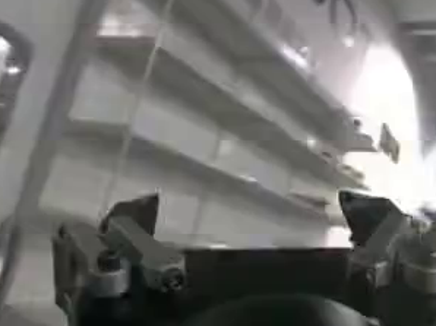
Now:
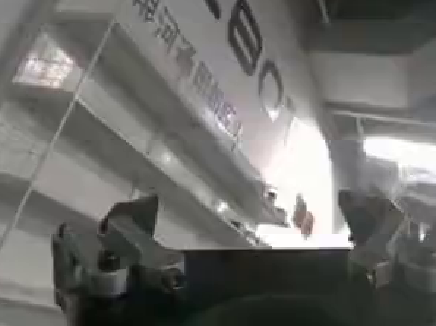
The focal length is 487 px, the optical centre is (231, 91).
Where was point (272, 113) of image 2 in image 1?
[347, 40]
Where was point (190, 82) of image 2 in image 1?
[262, 18]
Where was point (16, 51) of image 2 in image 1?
[95, 6]
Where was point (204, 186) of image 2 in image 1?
[288, 119]
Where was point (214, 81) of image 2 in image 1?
[285, 14]
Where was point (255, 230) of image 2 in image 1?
[344, 158]
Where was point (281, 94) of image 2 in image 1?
[355, 20]
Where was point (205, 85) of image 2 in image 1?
[277, 19]
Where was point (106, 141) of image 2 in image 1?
[190, 83]
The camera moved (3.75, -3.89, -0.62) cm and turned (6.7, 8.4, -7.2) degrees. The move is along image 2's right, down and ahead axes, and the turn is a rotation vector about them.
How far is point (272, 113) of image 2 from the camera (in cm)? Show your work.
Match in image 1: (347, 40)
Lens distortion: small
With the camera's turn undone = (347, 40) rotated by (-6.7, -8.4, 7.2) degrees = (275, 108)
Disparity in y = 108 − 113 = -5 px, too small to triangulate
Depth ≈ 422.1 cm
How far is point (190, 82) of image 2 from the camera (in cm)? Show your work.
Match in image 1: (262, 18)
Lens distortion: small
With the camera's turn undone = (262, 18) rotated by (-6.7, -8.4, 7.2) degrees = (196, 75)
Disparity in y = 75 − 82 = -7 px, too small to triangulate
Depth ≈ 290.5 cm
